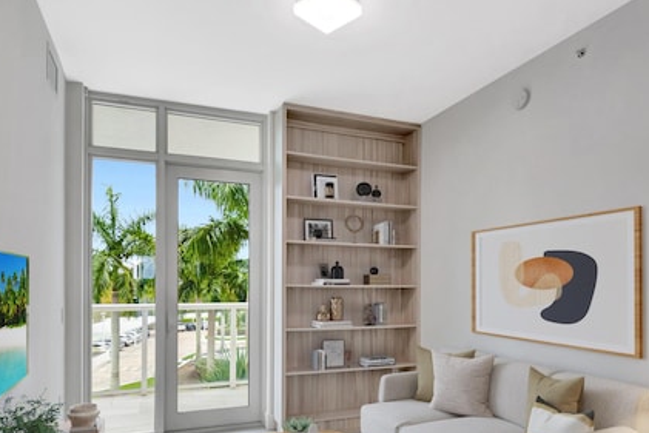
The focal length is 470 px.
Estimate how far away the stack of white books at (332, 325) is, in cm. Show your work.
Endpoints: (311, 324), (353, 325)
Real size ≈ 38.8 cm
Size in pixels = √((353 - 311)² + (325 - 324)²) = 42 px
Distance = focal length × real size / size in pixels = 470 × 38.8 / 42 = 434.2 cm
